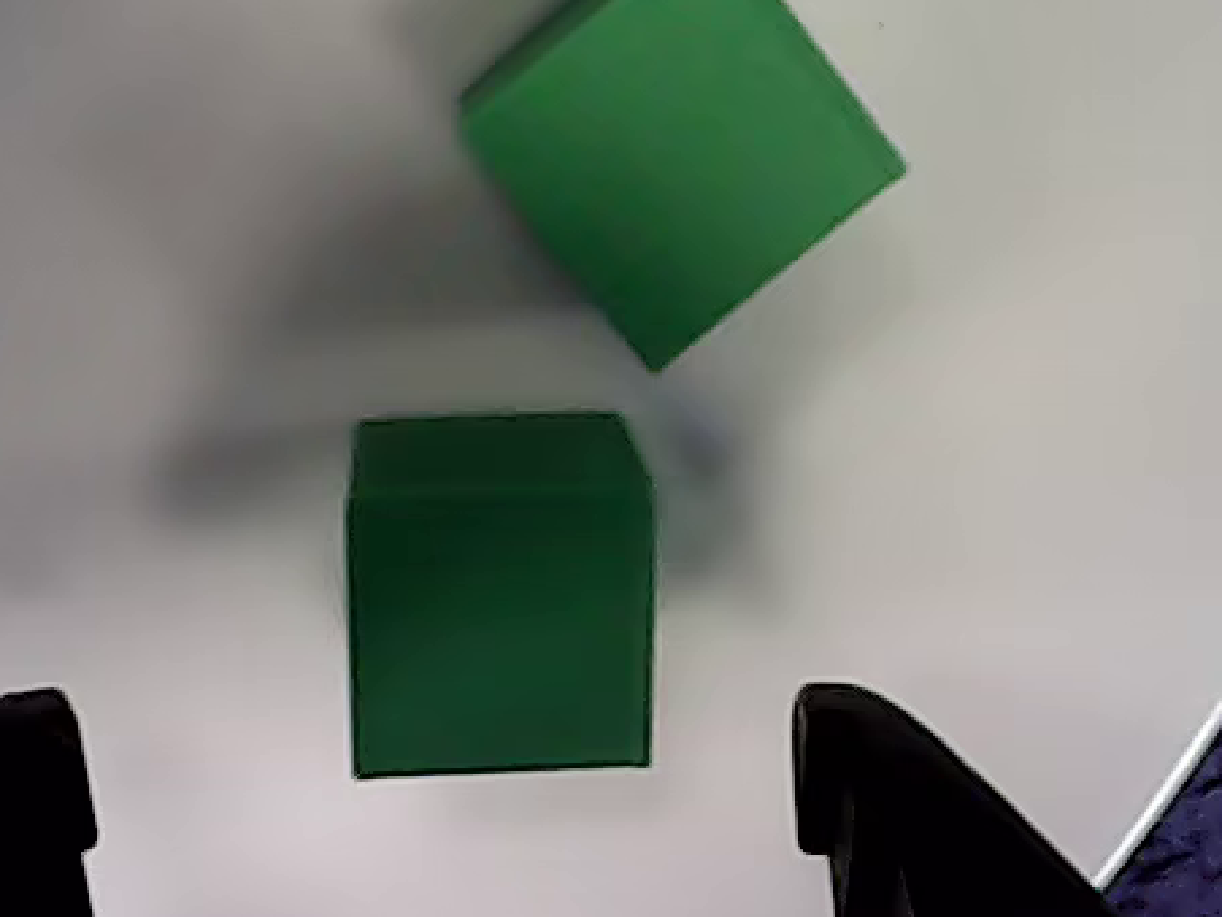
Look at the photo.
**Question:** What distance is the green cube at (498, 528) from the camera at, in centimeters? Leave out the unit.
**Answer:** 9.8

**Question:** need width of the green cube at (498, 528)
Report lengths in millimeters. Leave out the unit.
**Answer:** 21

